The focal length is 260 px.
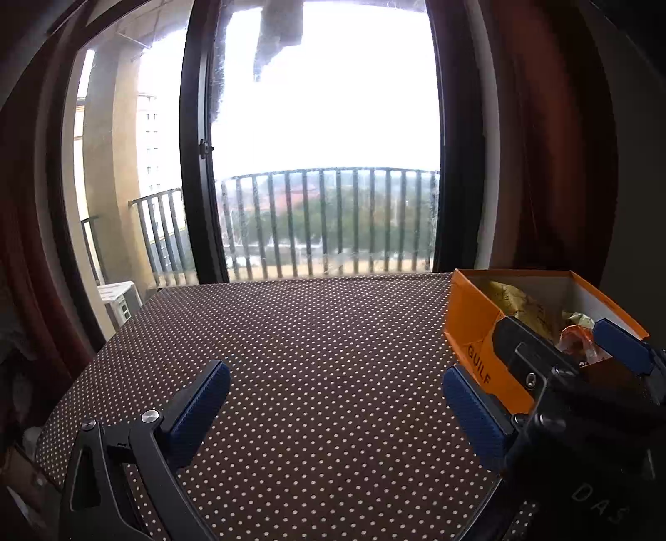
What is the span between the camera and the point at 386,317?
44.1cm

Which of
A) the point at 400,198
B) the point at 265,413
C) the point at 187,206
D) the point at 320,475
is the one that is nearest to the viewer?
the point at 320,475

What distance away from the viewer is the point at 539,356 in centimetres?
6.8

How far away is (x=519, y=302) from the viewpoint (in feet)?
0.903

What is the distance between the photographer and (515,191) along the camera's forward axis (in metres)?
0.543

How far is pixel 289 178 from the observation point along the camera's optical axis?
26.43 inches

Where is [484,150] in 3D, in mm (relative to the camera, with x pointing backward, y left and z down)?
(-562, -424, -398)

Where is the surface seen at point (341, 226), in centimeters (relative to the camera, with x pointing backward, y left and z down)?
(-74.9, -1.5, -18.8)

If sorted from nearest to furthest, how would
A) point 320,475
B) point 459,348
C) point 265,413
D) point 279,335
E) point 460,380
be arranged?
1. point 460,380
2. point 320,475
3. point 265,413
4. point 459,348
5. point 279,335

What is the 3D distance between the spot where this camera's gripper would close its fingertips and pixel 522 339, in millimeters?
90

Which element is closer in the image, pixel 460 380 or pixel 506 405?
pixel 460 380

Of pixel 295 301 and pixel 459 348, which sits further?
pixel 295 301

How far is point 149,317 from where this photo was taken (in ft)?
1.452

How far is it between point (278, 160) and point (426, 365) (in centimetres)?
63.4

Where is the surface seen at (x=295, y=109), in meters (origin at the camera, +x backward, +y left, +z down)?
(-0.577, 0.113, -0.500)

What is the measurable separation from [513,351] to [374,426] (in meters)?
0.212

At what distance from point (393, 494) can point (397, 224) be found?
709 mm

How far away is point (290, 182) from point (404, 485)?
2.371 feet

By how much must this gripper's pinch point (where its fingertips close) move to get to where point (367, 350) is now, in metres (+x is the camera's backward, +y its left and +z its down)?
(-0.235, -0.046, 0.054)

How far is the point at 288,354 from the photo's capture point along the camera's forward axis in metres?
0.358

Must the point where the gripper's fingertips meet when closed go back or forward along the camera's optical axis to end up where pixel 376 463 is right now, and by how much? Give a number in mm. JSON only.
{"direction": "forward", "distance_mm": 75}

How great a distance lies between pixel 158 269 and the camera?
1.823m

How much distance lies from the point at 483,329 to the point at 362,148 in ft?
1.940

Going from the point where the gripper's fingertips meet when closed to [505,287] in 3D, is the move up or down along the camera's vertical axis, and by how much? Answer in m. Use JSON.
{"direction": "up", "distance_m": 0.037}

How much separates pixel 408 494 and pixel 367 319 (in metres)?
0.301

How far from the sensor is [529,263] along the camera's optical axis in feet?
1.943

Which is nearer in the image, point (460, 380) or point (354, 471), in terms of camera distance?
point (460, 380)
